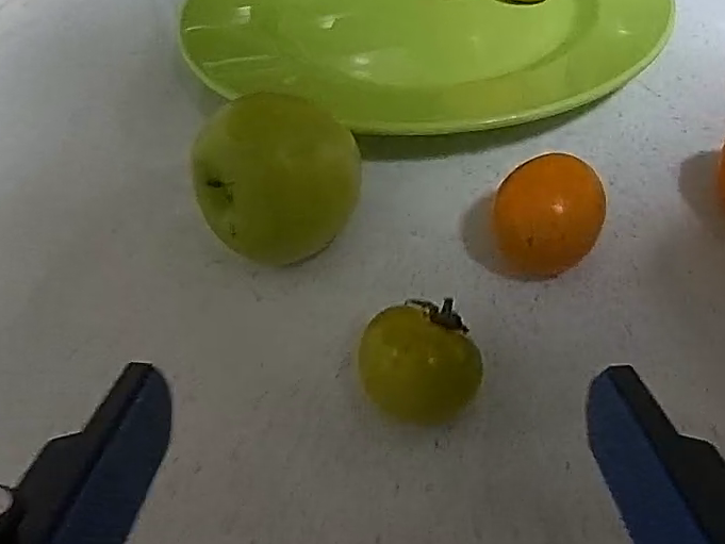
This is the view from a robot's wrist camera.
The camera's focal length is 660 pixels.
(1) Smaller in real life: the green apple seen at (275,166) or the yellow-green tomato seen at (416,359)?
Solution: The yellow-green tomato
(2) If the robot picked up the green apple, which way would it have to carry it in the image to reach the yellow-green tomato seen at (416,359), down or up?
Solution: Down
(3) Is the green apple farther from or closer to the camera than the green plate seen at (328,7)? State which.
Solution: Closer
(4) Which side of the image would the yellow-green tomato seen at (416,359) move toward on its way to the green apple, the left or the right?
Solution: Left
